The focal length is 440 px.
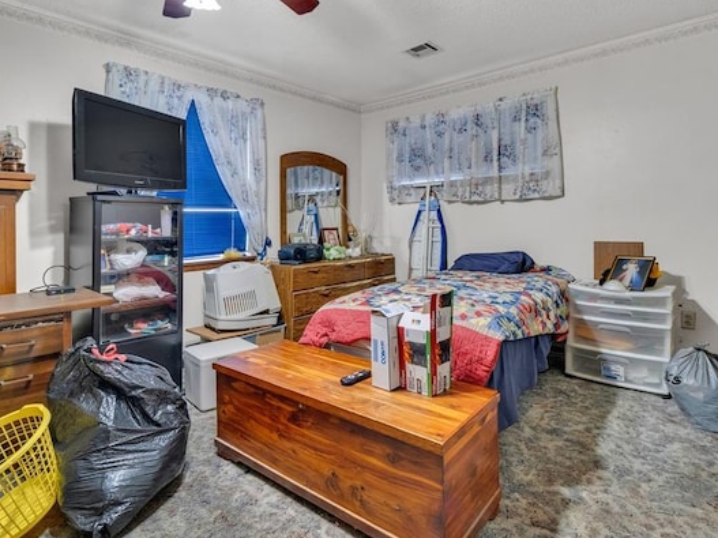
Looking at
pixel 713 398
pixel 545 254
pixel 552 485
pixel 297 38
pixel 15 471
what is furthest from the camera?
pixel 545 254

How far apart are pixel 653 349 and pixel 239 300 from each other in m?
2.80

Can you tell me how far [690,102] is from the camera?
10.5 feet

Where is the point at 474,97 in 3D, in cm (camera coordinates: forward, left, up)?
(413, -107, 160)

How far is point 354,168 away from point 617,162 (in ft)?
8.18

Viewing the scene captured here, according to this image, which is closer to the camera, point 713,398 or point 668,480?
point 668,480

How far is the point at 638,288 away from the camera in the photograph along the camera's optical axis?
2997 millimetres

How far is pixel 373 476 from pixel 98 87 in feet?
9.66

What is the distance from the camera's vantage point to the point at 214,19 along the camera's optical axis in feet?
9.07

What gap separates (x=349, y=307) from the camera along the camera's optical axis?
245cm

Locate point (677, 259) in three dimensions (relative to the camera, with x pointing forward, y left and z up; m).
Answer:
(3.31, -2.29, 0.07)

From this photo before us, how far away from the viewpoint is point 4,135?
2.37 metres

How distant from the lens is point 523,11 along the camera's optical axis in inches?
112

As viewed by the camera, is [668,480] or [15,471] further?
[668,480]

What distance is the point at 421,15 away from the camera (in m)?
2.83

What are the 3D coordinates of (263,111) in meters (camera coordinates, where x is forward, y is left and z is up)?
(3.83, 0.85, 1.41)

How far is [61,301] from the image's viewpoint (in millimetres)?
2073

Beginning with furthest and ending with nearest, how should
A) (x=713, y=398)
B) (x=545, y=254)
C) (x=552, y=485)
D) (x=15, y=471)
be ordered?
(x=545, y=254) → (x=713, y=398) → (x=552, y=485) → (x=15, y=471)

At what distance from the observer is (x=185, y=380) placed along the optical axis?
2790 mm

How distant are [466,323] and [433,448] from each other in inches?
35.1

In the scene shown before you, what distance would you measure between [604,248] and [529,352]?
161 centimetres

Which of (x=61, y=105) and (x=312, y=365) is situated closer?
(x=312, y=365)

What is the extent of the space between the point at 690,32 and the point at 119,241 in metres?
4.12
